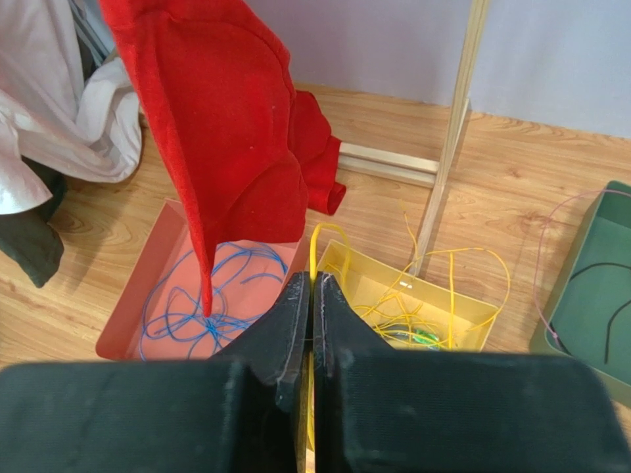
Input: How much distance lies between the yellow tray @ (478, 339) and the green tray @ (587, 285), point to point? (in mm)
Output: 142 mm
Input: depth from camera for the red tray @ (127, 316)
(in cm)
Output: 49.5 cm
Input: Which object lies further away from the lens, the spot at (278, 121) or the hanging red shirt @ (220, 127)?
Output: The spot at (278, 121)
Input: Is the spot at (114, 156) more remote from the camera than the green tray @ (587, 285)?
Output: Yes
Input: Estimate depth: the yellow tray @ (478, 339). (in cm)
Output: 44.2 cm
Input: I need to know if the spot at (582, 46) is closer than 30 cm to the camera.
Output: No
